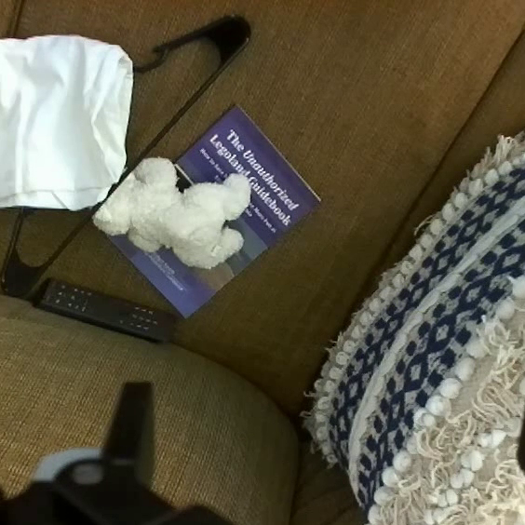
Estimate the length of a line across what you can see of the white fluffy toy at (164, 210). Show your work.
Real size ≈ 14.9 cm
Opposite edges: (108, 198), (229, 224)
Size in pixels = sqrt((229 - 108)^2 + (224 - 198)^2) = 124 px
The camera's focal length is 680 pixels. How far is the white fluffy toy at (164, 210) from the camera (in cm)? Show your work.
Distance from the camera = focal length * real size / size in pixels = 680 * 14.9 / 124 = 81.7 cm
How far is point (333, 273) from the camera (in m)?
0.879
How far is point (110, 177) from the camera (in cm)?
81.5
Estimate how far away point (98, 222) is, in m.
0.841
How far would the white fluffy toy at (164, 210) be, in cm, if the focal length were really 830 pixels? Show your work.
Distance from the camera = focal length * real size / size in pixels = 830 * 14.9 / 124 = 99.7 cm
